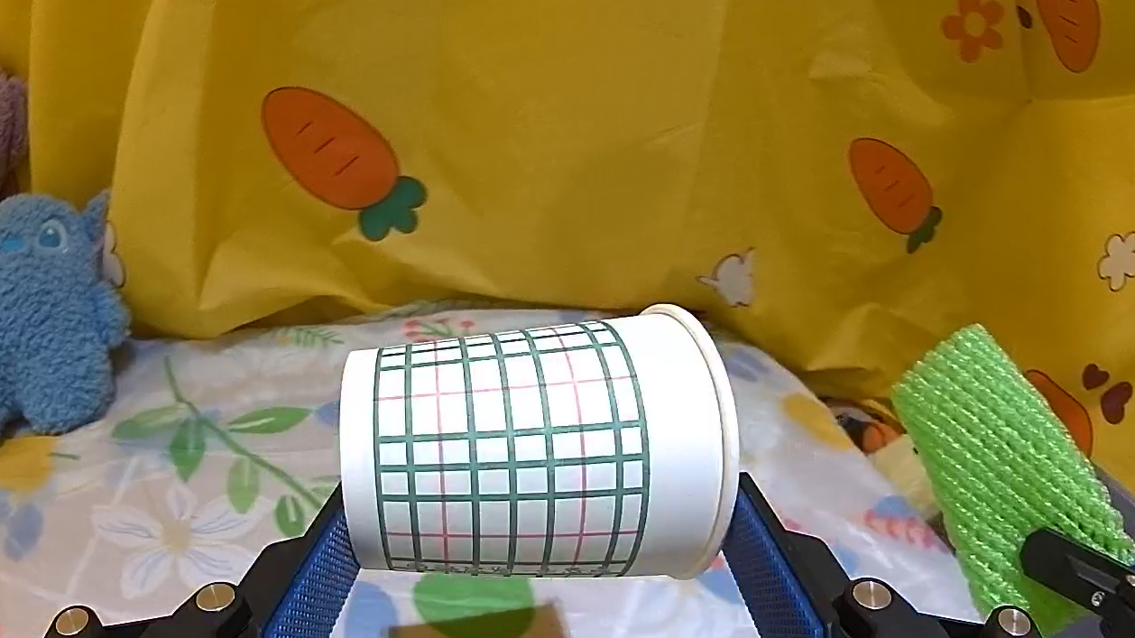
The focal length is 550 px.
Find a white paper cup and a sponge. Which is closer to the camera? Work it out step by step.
White paper cup: pixel (577, 447), depth ≈ 10.0 cm
Sponge: pixel (1009, 458), depth ≈ 13.6 cm
Compare the depths: 10.0 < 13.6
Closer to the camera: white paper cup
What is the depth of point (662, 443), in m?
0.102
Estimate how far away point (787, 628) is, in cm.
7.4
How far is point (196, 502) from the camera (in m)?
0.262
